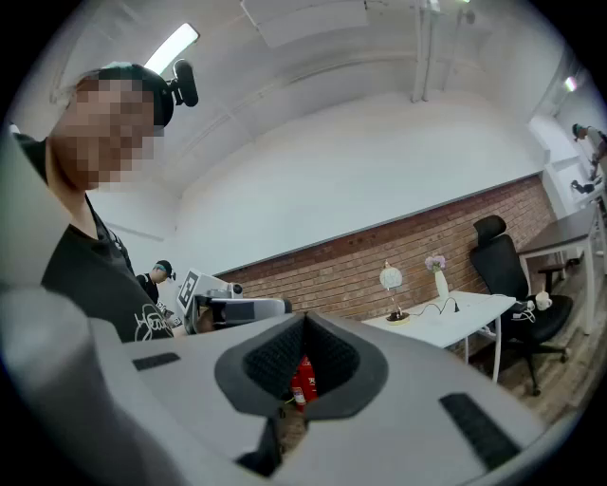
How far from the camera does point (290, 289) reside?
4.134ft

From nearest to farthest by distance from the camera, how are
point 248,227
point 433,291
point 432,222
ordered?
1. point 433,291
2. point 432,222
3. point 248,227

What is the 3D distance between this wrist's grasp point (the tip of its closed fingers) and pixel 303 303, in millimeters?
1186

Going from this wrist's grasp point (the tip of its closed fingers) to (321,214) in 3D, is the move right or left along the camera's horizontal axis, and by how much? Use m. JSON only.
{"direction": "right", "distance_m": 0.142}

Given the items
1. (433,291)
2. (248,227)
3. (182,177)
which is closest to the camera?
(433,291)

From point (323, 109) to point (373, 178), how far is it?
130.6 cm

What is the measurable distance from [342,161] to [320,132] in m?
0.555

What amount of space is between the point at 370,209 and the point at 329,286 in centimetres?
69.7

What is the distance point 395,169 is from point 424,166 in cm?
28.5

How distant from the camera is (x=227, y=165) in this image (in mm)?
1810

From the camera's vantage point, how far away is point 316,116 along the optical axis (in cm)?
147.1

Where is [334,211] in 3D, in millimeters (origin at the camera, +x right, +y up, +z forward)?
(231, 250, 1123)

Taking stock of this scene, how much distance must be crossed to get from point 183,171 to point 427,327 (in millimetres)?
3468

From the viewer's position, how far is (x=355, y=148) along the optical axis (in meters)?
1.187

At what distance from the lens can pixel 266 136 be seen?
1.674 metres

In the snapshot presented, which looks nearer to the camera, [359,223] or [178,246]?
[359,223]

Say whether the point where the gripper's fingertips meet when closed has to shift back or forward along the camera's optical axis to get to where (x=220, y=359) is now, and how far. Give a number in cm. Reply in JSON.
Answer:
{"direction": "back", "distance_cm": 6.5}

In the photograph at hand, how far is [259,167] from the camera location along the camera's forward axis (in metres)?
1.534

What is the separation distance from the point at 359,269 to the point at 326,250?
0.320 meters

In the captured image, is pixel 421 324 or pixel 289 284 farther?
pixel 289 284

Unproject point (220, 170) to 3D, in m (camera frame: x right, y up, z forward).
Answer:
(-1.275, 1.080, 1.839)

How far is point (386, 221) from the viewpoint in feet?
3.294

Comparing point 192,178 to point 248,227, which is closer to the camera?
point 248,227

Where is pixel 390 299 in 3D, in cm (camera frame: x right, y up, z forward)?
(65.6, -44.3, 97.6)

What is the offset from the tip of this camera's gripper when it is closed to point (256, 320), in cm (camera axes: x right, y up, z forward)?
(-4.6, -3.2, 3.4)

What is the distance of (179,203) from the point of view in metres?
2.139

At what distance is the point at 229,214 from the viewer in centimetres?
152.6
